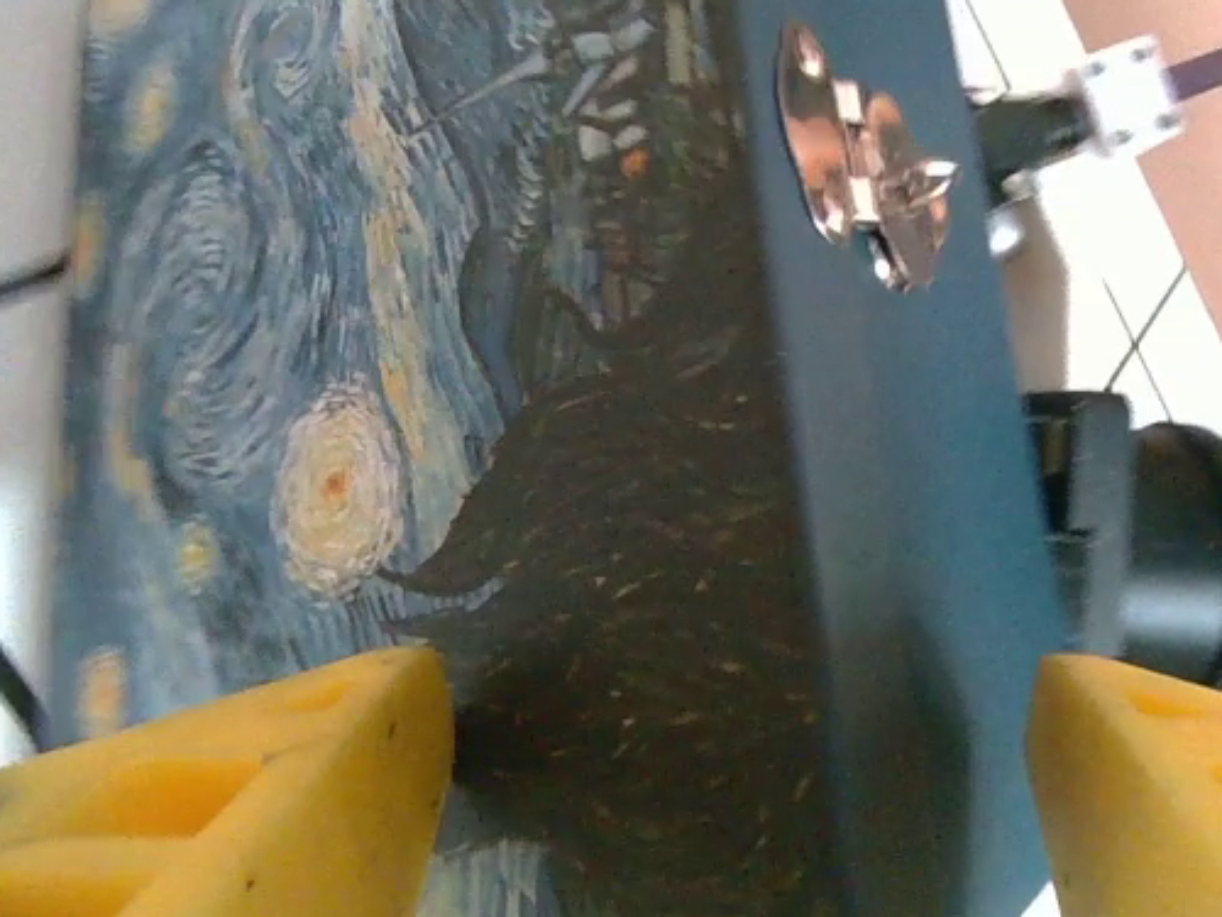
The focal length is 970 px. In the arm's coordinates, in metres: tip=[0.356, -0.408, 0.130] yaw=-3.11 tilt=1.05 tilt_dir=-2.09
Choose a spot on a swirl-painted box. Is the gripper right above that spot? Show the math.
Swirl-painted box: pixel (475, 348)
Where the gripper would land: (298, 707)
Offset right in the picture: about -0.024 m, after correcting for the viewing angle (in raw pixels, the point is right of the landing spot)
Offset up in the picture: about 0.036 m
Picture right, in the arm's axes = (cos(yaw), sin(yaw)) = (cos(-3.11), sin(-3.11)) = (-1.000, -0.032)
Picture up, in the arm's axes = (-sin(yaw), cos(yaw)) = (0.032, -1.000)
Move = offset right * picture right + offset up * picture up = -0.024 * (-1.000, -0.032) + 0.036 * (0.032, -1.000) = (0.025, -0.035) m
New position = tip + move = (0.356, -0.408) + (0.025, -0.035) = (0.381, -0.443) m
Length of the move = sqrt(0.025^2 + (-0.035)^2) = 0.043 m
Lined up (within 0.02 m)? 0.043 >= 0.02, so no
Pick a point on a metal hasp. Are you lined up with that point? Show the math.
Metal hasp: pixel (866, 182)
Where the gripper would land: (298, 707)
Offset right in the picture: about 0.004 m
Offset up in the picture: about 0.052 m
Picture right, in the arm's axes = (cos(yaw), sin(yaw)) = (cos(-3.11), sin(-3.11)) = (-1.000, -0.032)
Picture up, in the arm's axes = (-sin(yaw), cos(yaw)) = (0.032, -1.000)
Move = offset right * picture right + offset up * picture up = 0.004 * (-1.000, -0.032) + 0.052 * (0.032, -1.000) = (-0.002, -0.052) m
New position = tip + move = (0.356, -0.408) + (-0.002, -0.052) = (0.354, -0.460) m
Length of the move = sqrt((-0.002)^2 + (-0.052)^2) = 0.052 m
Lined up (within 0.02 m)? 0.052 >= 0.02, so no
